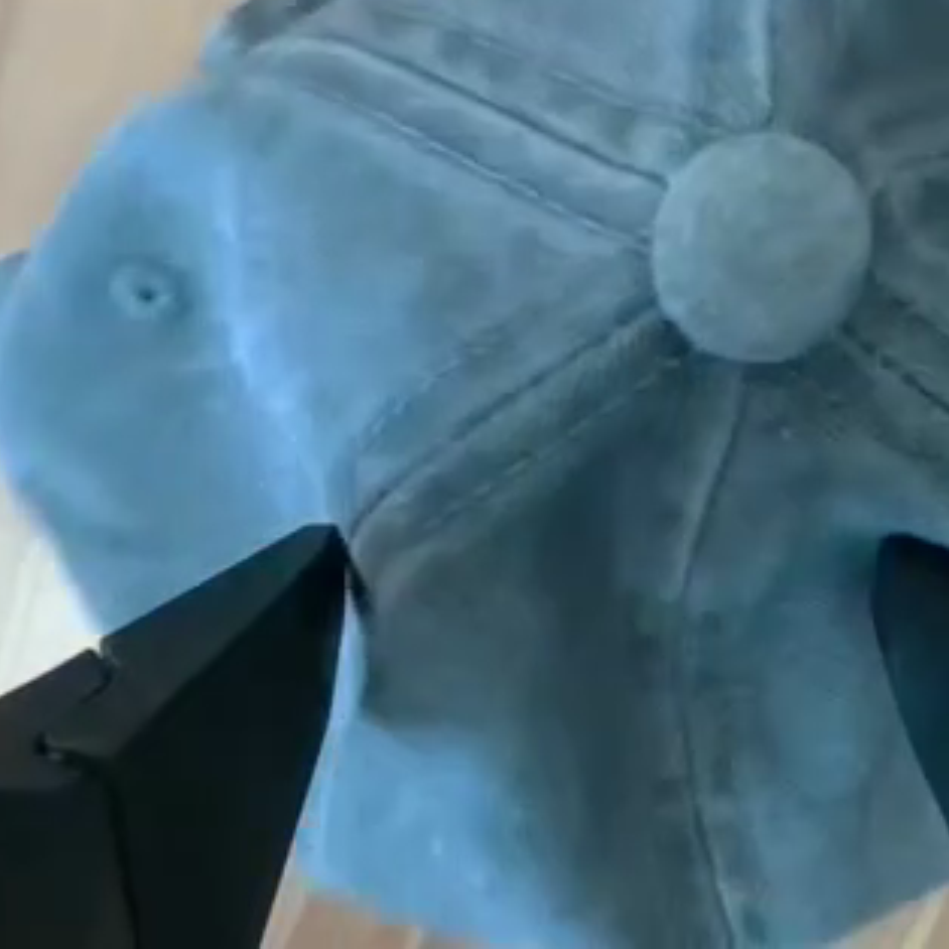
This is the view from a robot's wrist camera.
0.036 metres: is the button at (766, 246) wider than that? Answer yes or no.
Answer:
No
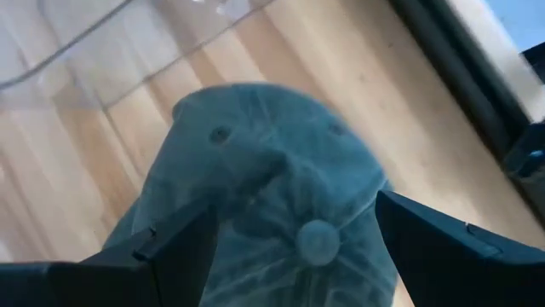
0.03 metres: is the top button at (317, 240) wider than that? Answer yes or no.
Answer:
No
